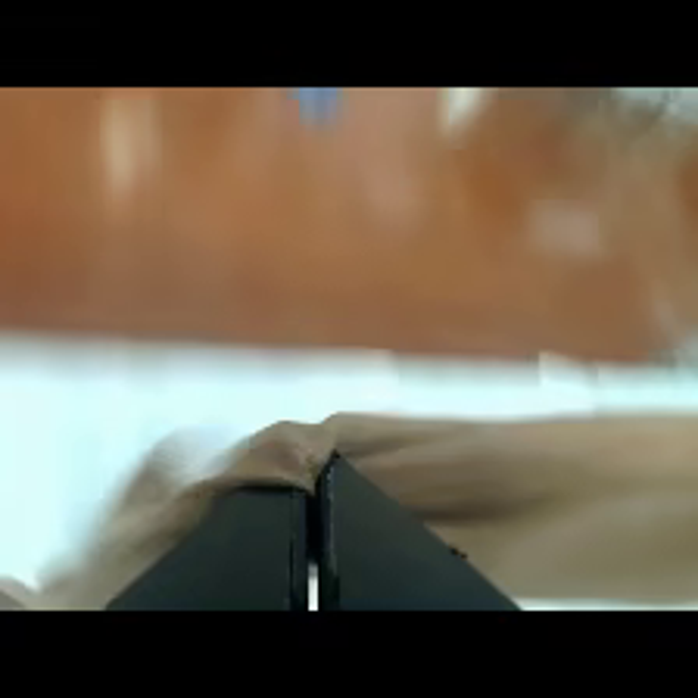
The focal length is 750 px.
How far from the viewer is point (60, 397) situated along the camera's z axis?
2.242 ft

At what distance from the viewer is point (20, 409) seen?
2.170 feet

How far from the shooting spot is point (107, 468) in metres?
0.673

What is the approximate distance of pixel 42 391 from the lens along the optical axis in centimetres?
67.7

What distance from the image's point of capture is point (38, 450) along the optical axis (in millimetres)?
649

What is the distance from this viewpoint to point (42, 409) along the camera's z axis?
669 millimetres
